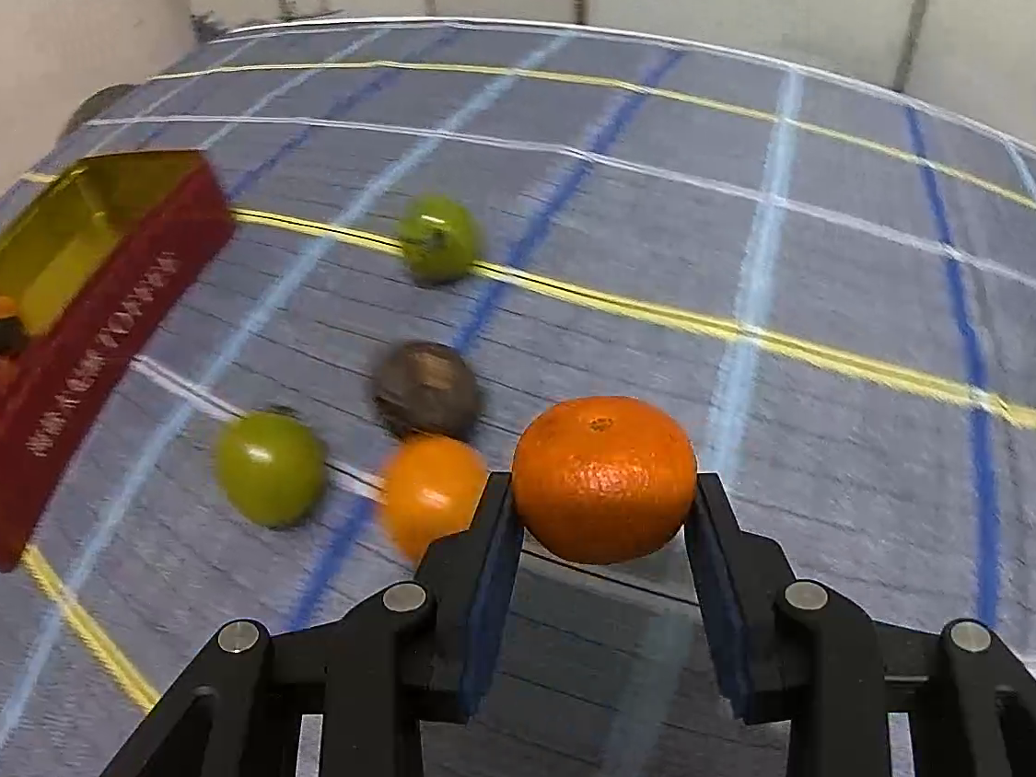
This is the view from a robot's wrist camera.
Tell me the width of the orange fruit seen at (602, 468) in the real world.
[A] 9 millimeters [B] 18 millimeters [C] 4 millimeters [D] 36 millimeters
D
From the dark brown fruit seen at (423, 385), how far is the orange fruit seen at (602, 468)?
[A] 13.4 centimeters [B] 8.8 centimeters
B
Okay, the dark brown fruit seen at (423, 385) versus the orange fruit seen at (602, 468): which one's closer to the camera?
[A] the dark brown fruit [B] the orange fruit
B
